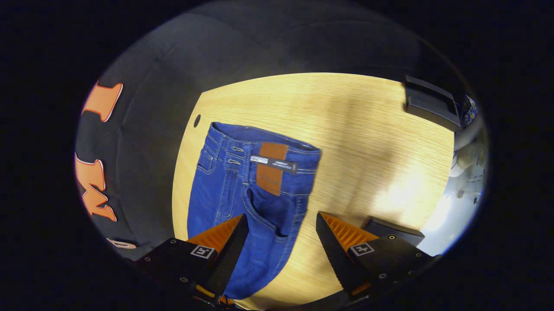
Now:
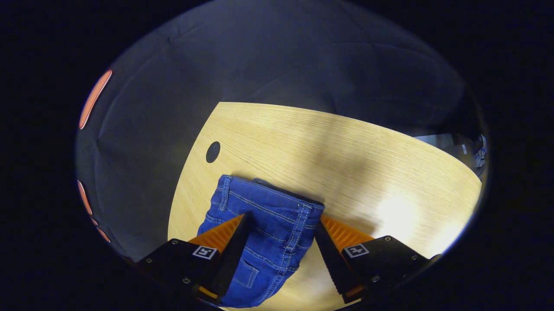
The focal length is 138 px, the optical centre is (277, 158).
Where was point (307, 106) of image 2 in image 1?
hidden
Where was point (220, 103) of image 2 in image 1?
[202, 93]
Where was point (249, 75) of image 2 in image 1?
[218, 72]
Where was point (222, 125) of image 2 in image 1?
[203, 106]
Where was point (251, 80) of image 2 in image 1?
[220, 75]
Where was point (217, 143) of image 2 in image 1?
[200, 116]
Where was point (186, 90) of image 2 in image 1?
[178, 89]
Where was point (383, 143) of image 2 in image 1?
[266, 84]
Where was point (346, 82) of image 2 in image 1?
[298, 60]
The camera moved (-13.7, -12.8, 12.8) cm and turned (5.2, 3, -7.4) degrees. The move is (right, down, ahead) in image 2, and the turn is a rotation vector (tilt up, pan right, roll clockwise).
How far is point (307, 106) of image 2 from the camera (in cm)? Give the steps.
Same point in image 1: hidden, so can't triangulate
Depth by eye ≈ 47.7 cm
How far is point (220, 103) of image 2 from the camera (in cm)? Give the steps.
Same point in image 1: (202, 93)
Lens distortion: too large to triangulate
Depth by eye ≈ 35.2 cm
